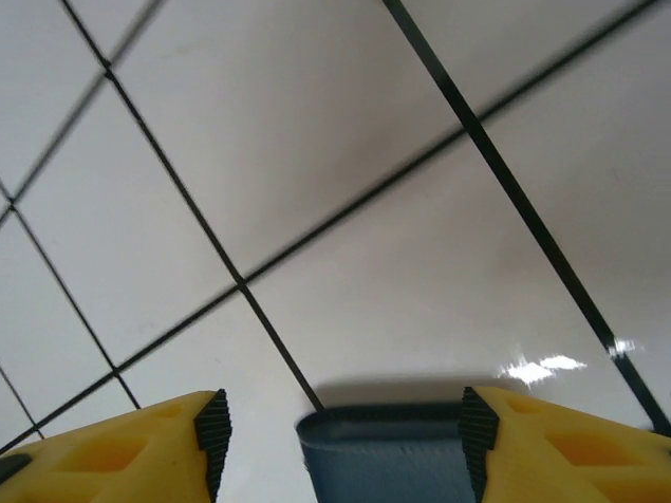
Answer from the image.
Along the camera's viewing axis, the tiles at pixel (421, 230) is 5.1 in out.
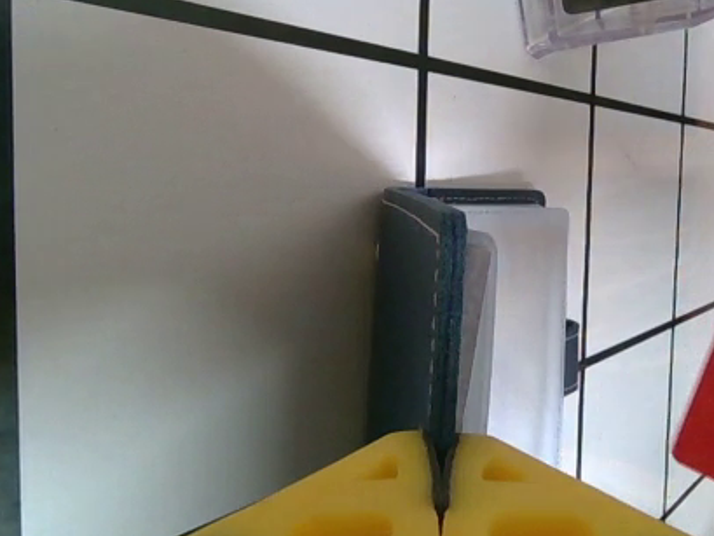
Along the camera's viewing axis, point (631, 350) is 11.5 in out.
